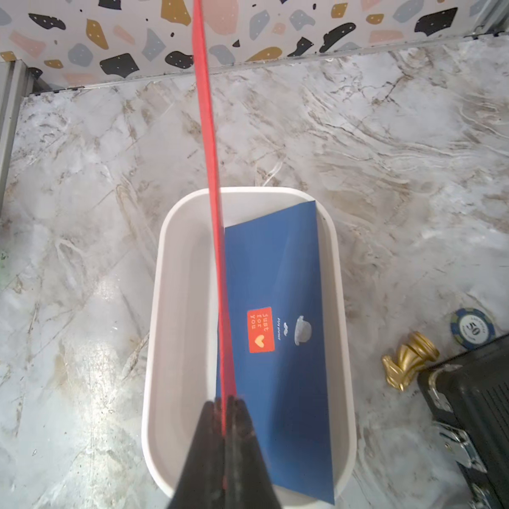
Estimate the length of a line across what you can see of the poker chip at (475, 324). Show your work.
Actual span: about 4.2 cm
Edge pixels: (453, 336), (489, 318)
Apparent span = sqrt((489 - 453)^2 + (336 - 318)^2) = 40 px
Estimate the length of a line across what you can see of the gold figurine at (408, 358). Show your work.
Actual span: about 5.2 cm
Edge pixels: (386, 380), (428, 340)
Apparent span = sqrt((428 - 386)^2 + (380 - 340)^2) = 58 px
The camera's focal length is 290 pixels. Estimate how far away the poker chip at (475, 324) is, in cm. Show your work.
Distance from the camera = focal length * actual span / apparent span = 290 * 4.2 / 40 = 30.4 cm
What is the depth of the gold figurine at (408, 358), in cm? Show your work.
Distance from the camera = focal length * actual span / apparent span = 290 * 5.2 / 58 = 26.0 cm
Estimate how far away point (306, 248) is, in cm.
25.5
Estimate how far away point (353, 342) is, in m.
0.294
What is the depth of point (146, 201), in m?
0.358
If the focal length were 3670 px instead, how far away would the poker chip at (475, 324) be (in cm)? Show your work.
Distance from the camera = focal length * actual span / apparent span = 3670 * 4.2 / 40 = 385.4 cm
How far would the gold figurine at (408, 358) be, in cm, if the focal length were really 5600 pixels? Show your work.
Distance from the camera = focal length * actual span / apparent span = 5600 * 5.2 / 58 = 502.1 cm
